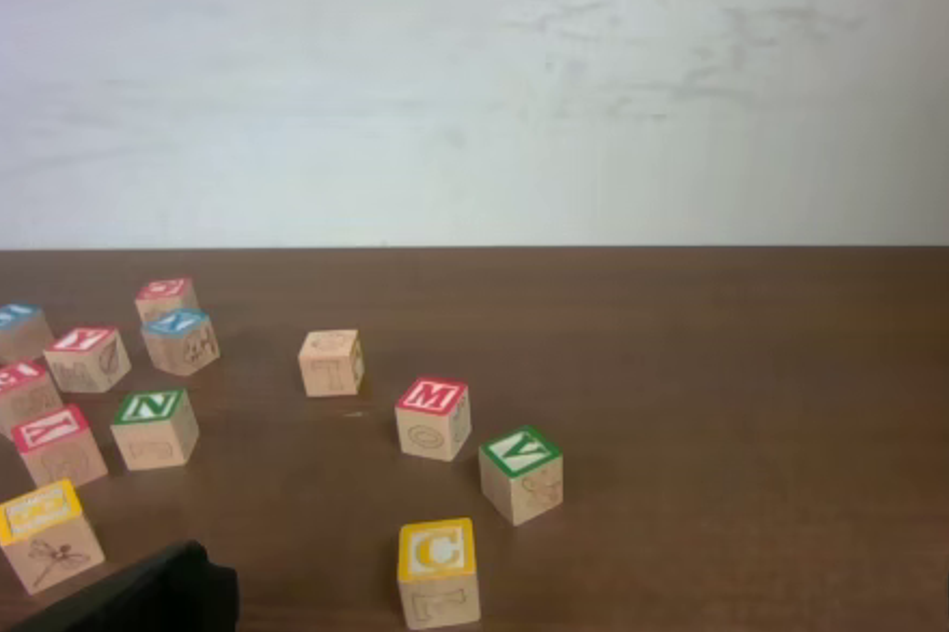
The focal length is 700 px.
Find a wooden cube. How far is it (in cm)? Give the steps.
Pixel: (441, 598)
Edge pixels: (432, 523), (443, 624)
Span in the image = √((443 - 432)² + (624 - 523)²) = 102 px
True span ≈ 4.0 cm
Distance from the camera = focal length · true span / span in the image = 700 · 4.0 / 102 = 27.5 cm
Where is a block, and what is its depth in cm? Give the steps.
Pixel: (430, 408)
Edge pixels: (432, 378), (432, 458)
Span in the image = 458 - 378 = 80 px
True span ≈ 4.3 cm
Distance from the camera = focal length · true span / span in the image = 700 · 4.3 / 80 = 37.6 cm
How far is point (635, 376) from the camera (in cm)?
44.9
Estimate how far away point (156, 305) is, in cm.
48.0
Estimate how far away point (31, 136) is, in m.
0.582
